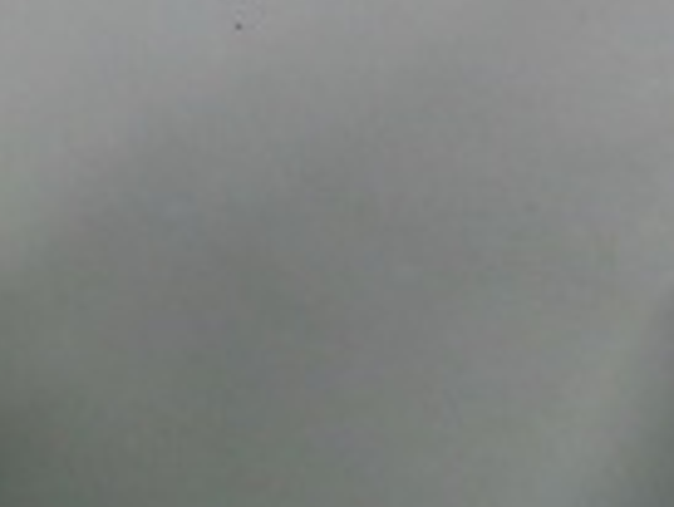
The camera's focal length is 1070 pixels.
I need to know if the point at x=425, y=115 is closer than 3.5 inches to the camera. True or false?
false

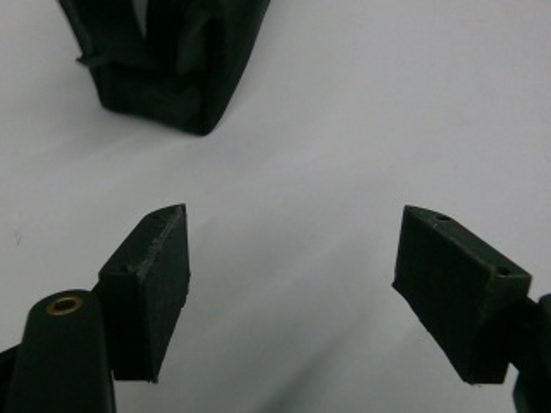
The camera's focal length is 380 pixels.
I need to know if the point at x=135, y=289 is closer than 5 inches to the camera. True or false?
true

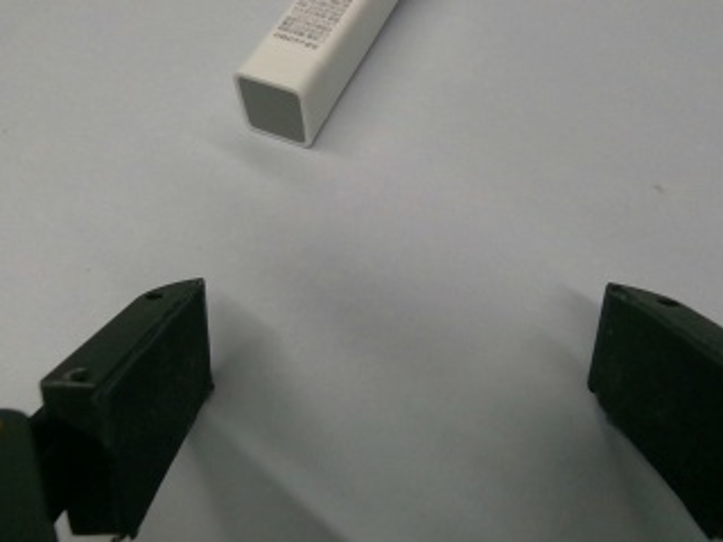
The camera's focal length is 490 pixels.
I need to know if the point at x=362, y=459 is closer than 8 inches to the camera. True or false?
true

